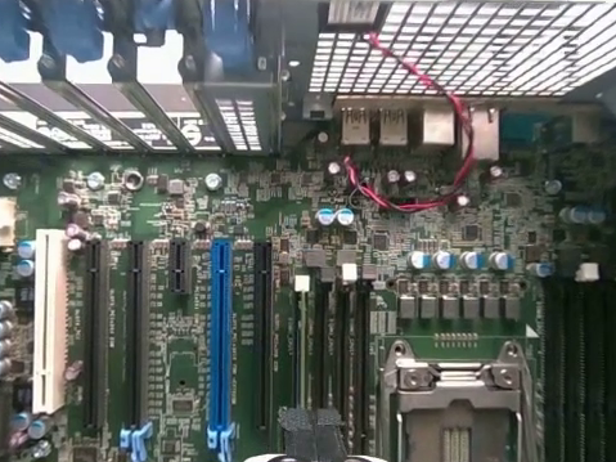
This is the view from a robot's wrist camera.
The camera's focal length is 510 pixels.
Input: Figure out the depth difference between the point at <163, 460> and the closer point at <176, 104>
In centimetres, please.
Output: about 7.3cm
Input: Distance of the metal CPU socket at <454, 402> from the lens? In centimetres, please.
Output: about 24.9cm
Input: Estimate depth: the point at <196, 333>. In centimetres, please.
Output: about 24.7cm
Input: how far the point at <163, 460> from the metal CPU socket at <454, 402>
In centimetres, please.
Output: about 14.5cm
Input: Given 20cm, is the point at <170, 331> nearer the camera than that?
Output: no
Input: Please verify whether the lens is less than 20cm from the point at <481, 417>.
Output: no
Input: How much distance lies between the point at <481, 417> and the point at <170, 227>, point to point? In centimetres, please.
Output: about 17.9cm
